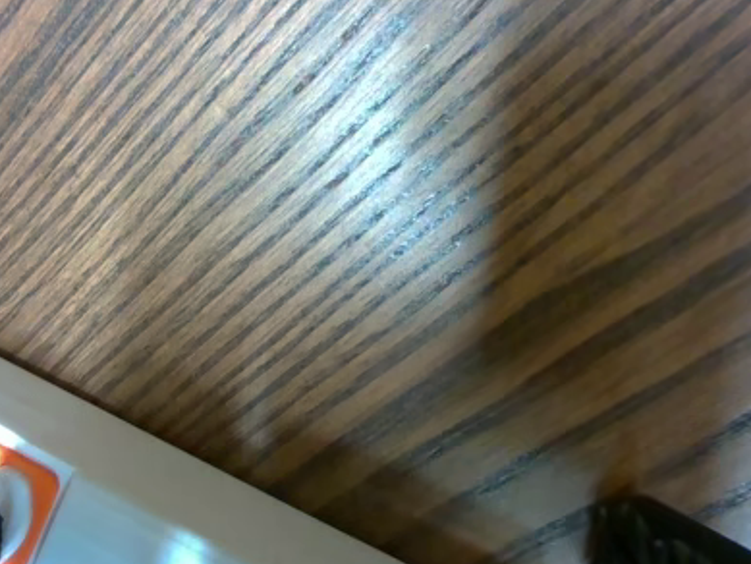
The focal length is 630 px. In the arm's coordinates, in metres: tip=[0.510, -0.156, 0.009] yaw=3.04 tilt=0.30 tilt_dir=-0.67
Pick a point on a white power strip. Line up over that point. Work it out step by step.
White power strip: pixel (157, 549)
Spot straight below the gripper: (334, 475)
Gap right in the image: about -0.024 m
Gap up in the image: about -0.005 m
Image right, in the arm's axes = (cos(yaw), sin(yaw)) = (cos(3.04), sin(3.04)) = (-0.995, 0.101)
Image up, in the arm's axes = (-sin(yaw), cos(yaw)) = (-0.101, -0.995)
Move = gap right * image right + gap up * image up = -0.024 * (-0.995, 0.101) + (-0.005) * (-0.101, -0.995) = (0.024, 0.003) m
New position = tip + move = (0.510, -0.156) + (0.024, 0.003) = (0.534, -0.153) m
Distance to move = sqrt(0.024^2 + 0.003^2) = 0.024 m
Lined up to begin with (within 0.02 m)? 0.024 >= 0.02, so no
